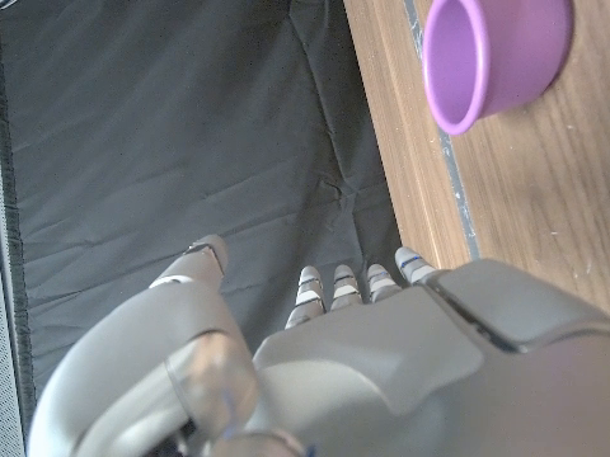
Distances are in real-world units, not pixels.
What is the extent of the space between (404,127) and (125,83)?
64.3 centimetres

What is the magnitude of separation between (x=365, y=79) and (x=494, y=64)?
1.416 ft

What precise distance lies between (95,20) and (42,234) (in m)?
0.485

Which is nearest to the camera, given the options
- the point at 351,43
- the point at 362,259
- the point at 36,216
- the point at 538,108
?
the point at 538,108

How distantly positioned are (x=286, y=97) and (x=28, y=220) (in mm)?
655

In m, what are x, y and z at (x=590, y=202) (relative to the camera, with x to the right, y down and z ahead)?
(0.129, -0.011, 0.130)

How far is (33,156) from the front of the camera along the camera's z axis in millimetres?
676

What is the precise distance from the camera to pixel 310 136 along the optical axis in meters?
0.564

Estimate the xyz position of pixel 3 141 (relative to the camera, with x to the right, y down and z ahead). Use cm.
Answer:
(-74.5, -19.7, 69.5)

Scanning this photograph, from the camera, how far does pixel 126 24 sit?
672 millimetres

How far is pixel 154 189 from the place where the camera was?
609mm

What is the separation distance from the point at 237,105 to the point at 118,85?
0.301 m

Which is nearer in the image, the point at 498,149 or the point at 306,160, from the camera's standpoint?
the point at 498,149

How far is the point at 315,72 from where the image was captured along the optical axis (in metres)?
0.578

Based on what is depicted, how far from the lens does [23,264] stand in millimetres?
642

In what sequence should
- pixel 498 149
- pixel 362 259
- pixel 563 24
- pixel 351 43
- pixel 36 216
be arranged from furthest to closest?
pixel 36 216 > pixel 351 43 > pixel 362 259 > pixel 498 149 > pixel 563 24

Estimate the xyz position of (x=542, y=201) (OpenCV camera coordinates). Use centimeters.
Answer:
(13.1, -1.4, 15.8)

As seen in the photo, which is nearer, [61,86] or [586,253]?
[586,253]

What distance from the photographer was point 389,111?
40.9 cm

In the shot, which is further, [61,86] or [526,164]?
[61,86]

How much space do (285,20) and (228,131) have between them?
24.4 centimetres

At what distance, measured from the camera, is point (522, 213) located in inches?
6.96

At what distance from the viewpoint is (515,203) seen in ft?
0.596
